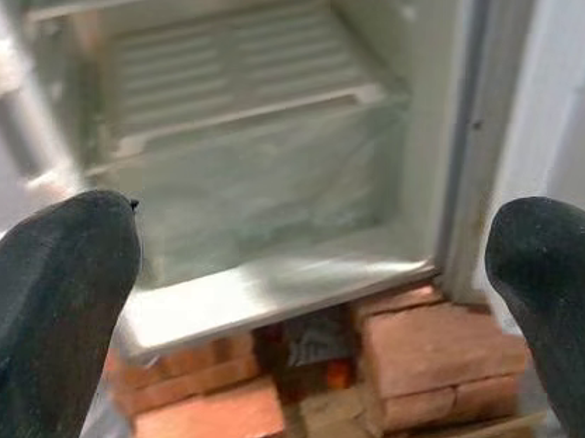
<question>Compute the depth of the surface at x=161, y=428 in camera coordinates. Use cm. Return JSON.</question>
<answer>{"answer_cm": 81}</answer>
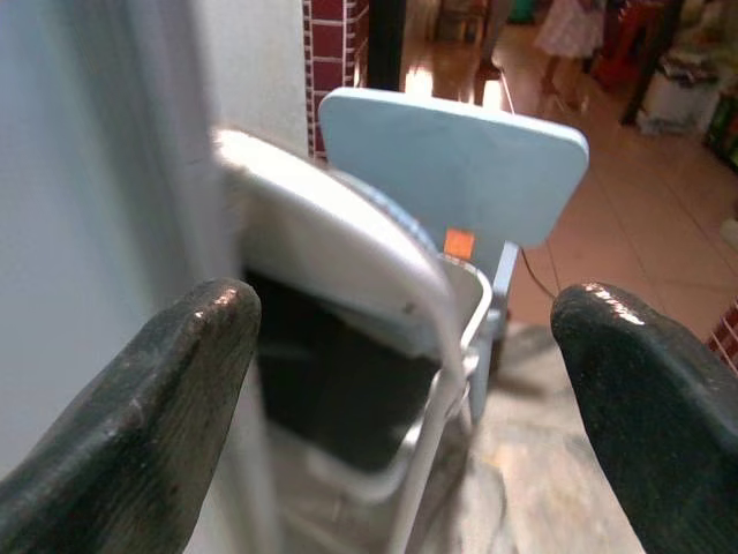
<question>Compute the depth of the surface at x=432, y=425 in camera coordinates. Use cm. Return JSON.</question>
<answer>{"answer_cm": 50}</answer>
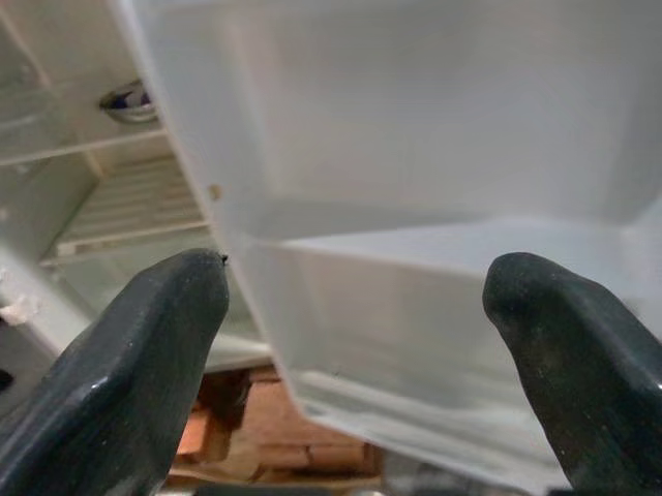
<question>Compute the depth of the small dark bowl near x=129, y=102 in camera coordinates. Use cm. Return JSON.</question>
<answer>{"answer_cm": 57}</answer>
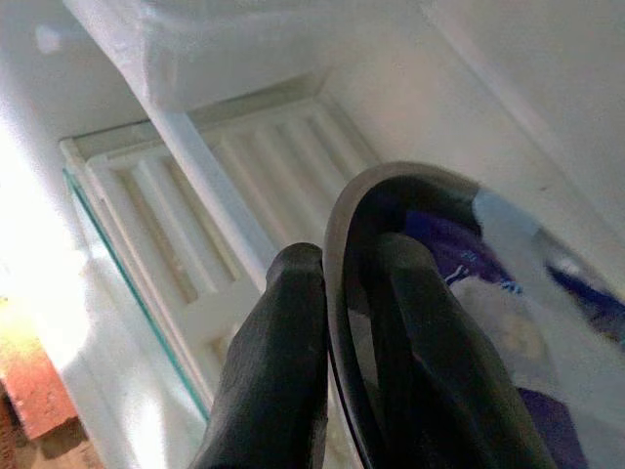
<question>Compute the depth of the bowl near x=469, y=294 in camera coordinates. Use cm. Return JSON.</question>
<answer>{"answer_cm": 12}</answer>
